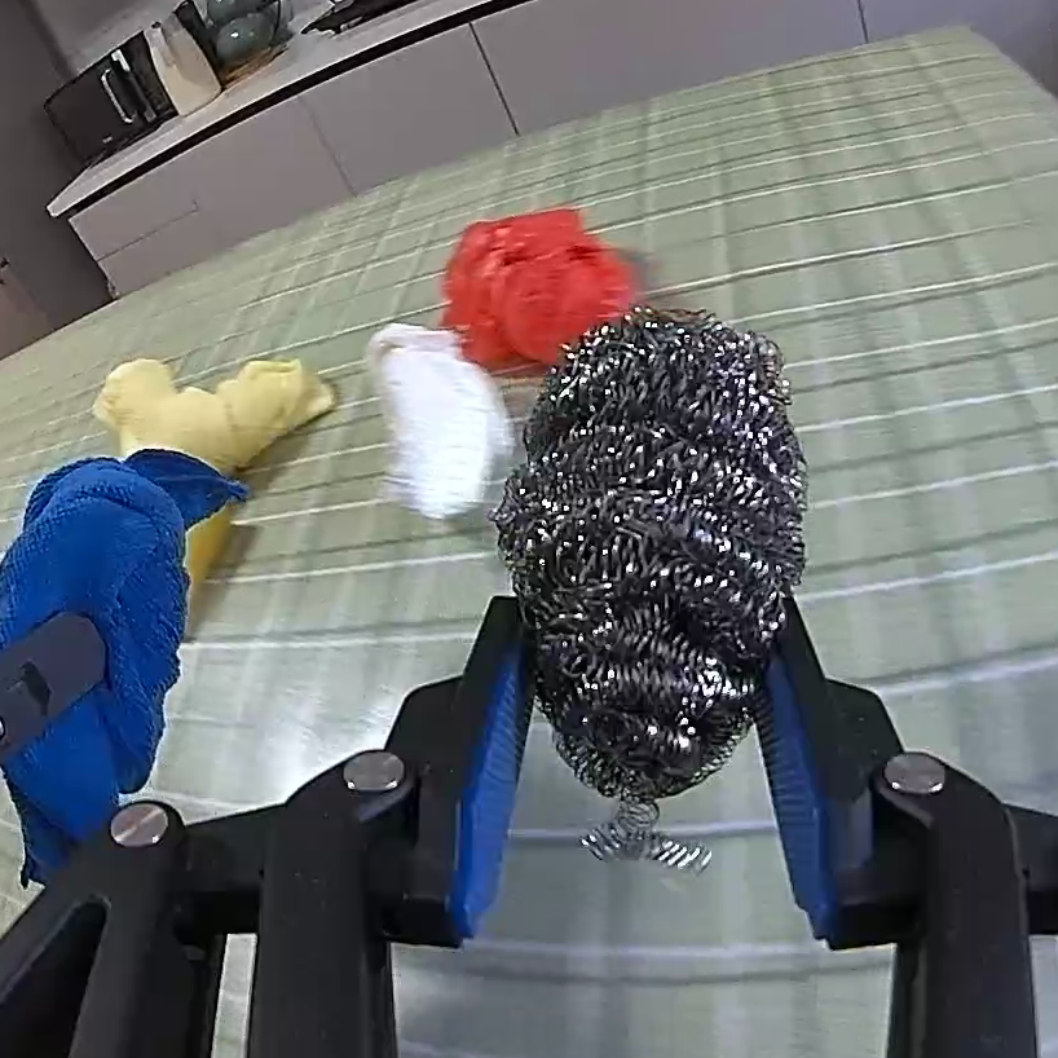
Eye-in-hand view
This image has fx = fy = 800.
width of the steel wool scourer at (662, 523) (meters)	0.043
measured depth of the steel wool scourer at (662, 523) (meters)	0.102
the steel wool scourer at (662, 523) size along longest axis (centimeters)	6.8
